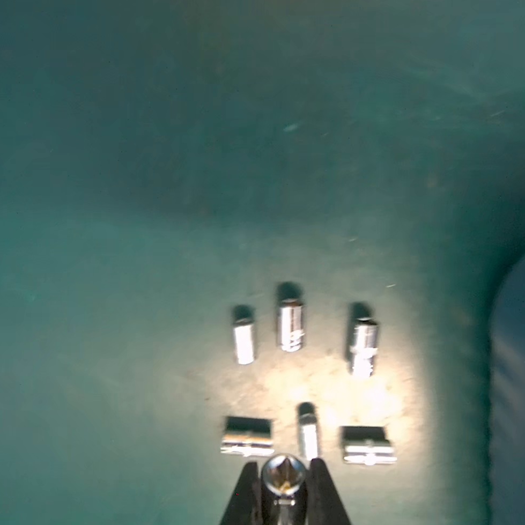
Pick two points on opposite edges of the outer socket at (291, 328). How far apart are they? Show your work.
Real size ~ 2.5 cm
Edges: (291, 298), (291, 352)
Apparent size = 352 - 298 = 54 px
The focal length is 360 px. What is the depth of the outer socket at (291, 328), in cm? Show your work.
Distance = focal length * real size / apparent size = 360 * 2.5 / 54 = 16.7 cm
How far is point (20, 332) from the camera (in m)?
0.184
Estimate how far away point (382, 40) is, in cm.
16.0
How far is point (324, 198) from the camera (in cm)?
17.2
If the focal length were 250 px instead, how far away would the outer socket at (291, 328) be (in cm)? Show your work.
Distance = focal length * real size / apparent size = 250 * 2.5 / 54 = 11.6 cm
